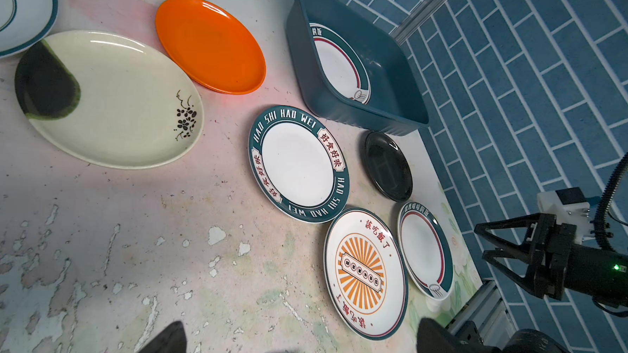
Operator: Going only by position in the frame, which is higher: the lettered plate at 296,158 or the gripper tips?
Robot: In the frame, the lettered plate at 296,158 appears higher than the gripper tips.
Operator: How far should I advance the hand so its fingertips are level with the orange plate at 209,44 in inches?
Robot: The orange plate at 209,44 is 13.5 inches ahead.
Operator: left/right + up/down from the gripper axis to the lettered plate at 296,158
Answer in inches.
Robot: Go 0.1 inches left and 1.3 inches down.
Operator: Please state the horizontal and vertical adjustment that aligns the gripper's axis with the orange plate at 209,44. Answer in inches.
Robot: The gripper should go 5.1 inches left and 4.5 inches up.
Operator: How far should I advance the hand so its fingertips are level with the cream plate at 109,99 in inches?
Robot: The cream plate at 109,99 is 8.1 inches ahead.
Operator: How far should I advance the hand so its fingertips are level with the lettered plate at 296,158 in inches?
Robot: The lettered plate at 296,158 is 11.6 inches ahead.
